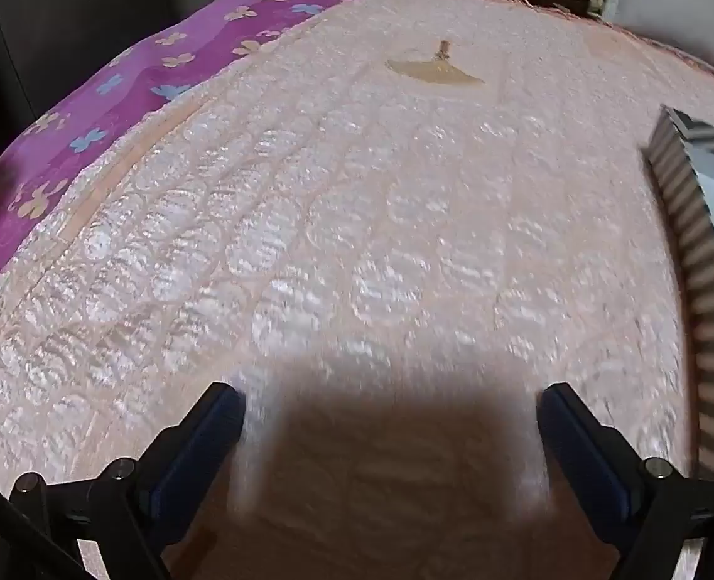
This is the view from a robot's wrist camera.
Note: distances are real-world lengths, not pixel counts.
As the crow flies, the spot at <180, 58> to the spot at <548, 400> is 43.0 centimetres.
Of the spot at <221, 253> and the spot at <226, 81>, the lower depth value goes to the spot at <221, 253>.
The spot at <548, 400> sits 10.0 centimetres from the camera.
